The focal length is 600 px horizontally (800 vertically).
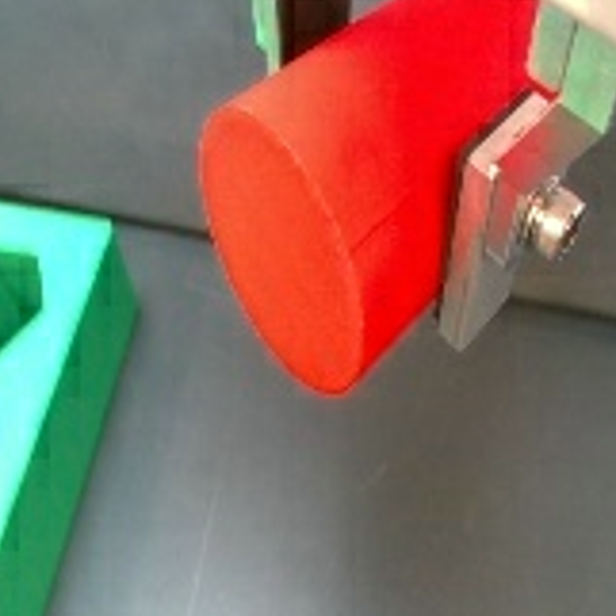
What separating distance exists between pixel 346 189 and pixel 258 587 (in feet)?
0.61

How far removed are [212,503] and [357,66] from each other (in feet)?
0.64

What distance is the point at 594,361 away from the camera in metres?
0.31

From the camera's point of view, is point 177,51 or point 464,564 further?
point 177,51

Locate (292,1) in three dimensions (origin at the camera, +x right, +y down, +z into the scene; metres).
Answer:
(-0.003, -0.054, 0.142)

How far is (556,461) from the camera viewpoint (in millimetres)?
284

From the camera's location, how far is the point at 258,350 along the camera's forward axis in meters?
0.32

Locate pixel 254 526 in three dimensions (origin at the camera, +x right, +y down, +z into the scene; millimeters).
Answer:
(-24, 75, 275)

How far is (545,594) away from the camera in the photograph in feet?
0.84

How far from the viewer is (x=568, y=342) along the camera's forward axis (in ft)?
1.04

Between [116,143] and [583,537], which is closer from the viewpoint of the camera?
[583,537]

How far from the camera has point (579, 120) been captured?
0.11 m

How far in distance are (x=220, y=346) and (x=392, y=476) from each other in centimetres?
10.5

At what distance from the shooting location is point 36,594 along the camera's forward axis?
25.2 cm

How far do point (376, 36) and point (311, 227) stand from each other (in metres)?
0.04

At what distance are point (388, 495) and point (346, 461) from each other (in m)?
0.02

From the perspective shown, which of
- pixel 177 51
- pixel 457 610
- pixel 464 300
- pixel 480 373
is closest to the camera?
pixel 464 300

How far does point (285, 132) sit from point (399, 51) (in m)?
0.03

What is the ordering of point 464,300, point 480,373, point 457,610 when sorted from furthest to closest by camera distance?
point 480,373
point 457,610
point 464,300

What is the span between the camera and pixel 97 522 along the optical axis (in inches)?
10.98

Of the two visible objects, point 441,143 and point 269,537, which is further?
point 269,537

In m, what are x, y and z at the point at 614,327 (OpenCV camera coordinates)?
(0.169, 0.008, 0.319)

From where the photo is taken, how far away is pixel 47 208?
0.37 metres
